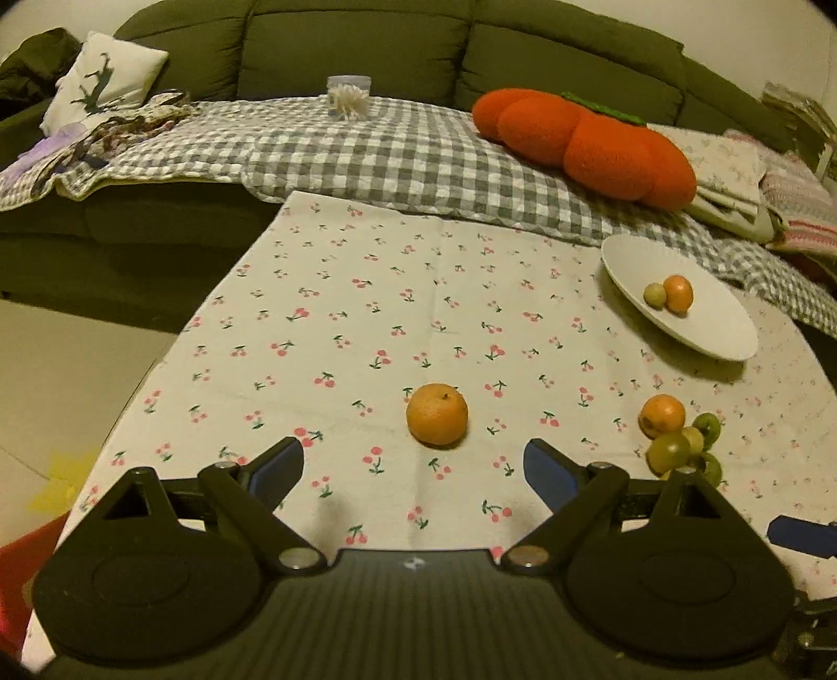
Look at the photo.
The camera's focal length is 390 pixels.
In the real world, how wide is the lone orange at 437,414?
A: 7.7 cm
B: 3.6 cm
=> B
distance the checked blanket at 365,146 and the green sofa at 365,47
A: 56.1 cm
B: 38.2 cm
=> A
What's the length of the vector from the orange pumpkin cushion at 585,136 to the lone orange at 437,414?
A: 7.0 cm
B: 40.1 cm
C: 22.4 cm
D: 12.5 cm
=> B
